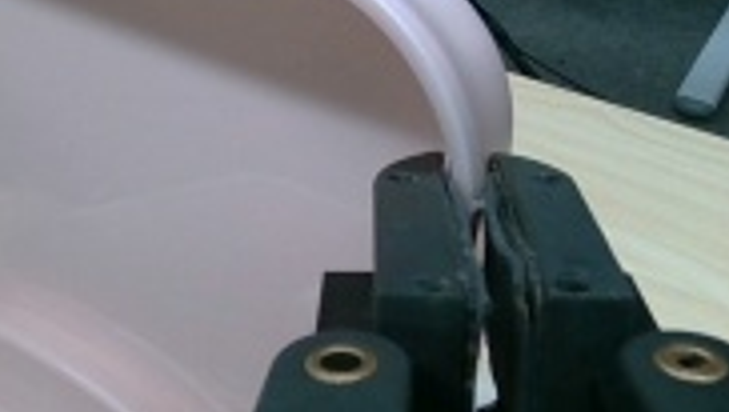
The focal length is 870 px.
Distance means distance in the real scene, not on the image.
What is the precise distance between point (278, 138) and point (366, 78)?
3.2 centimetres

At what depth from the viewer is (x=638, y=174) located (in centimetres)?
47.4

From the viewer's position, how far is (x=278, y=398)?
67 millimetres

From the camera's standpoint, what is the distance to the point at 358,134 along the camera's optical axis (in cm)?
13.7

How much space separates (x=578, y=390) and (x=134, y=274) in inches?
5.43

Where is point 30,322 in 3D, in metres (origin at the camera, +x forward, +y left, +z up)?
(0.224, 0.084, -0.029)

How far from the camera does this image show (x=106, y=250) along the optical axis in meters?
0.198

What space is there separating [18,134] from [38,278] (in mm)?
40

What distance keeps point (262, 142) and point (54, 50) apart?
53 mm

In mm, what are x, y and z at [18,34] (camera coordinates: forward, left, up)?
(181, 72, 36)

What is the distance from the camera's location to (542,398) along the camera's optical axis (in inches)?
3.03

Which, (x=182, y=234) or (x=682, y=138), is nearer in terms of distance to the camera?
(x=182, y=234)

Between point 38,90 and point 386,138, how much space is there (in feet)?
0.298

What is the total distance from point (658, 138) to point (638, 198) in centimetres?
5.2

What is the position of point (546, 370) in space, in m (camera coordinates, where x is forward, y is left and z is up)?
(0.076, -0.016, -0.014)

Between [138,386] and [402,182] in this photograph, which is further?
[138,386]

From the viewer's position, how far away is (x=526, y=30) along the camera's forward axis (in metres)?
1.691

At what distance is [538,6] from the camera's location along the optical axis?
1.748m

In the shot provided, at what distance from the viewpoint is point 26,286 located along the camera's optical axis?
22.1 cm

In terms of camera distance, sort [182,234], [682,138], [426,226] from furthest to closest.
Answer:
[682,138] → [182,234] → [426,226]

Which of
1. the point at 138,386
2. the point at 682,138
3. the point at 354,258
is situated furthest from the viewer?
the point at 682,138

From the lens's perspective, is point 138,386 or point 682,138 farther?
point 682,138

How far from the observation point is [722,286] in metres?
0.418
